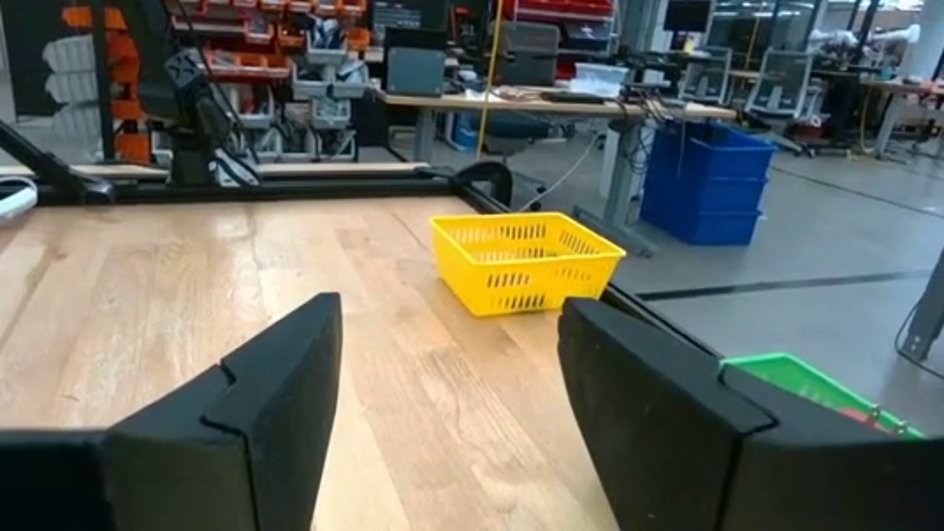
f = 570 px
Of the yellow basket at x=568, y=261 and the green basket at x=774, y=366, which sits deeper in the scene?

I'd go with the yellow basket.

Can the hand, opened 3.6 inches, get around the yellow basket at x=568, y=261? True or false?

False

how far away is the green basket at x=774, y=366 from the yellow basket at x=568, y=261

I get 17.1 centimeters.

